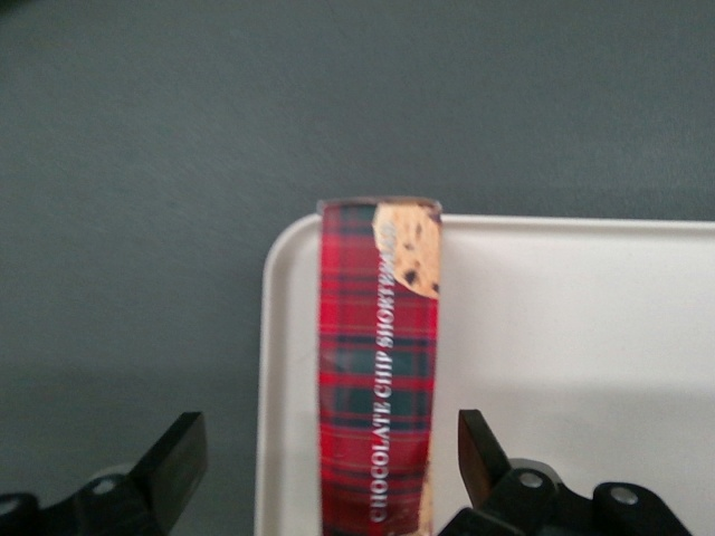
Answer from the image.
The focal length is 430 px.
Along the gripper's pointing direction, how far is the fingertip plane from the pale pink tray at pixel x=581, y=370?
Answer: About 5.0cm.
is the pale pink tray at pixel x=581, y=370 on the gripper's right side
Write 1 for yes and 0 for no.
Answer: 1
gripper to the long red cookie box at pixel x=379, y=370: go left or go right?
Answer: It's right for the long red cookie box at pixel x=379, y=370.
